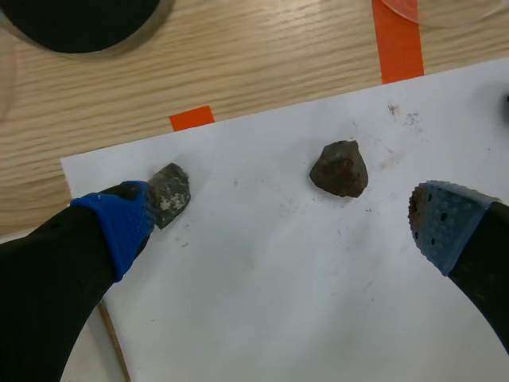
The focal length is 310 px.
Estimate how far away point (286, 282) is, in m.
0.164
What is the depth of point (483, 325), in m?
0.170
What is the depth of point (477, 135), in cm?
15.3
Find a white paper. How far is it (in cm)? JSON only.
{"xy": [318, 302], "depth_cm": 16.6}
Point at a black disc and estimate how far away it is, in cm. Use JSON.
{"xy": [75, 19], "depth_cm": 13.4}
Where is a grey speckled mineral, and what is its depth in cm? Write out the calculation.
Position in the image: (169, 193)
Edges: (152, 177), (182, 211)
Apparent size = sqrt((182 - 152)**2 + (211 - 177)**2) = 45 px
Real size ~ 2.0 cm
Depth = focal length * real size / apparent size = 310 * 2.0 / 45 = 13.8 cm
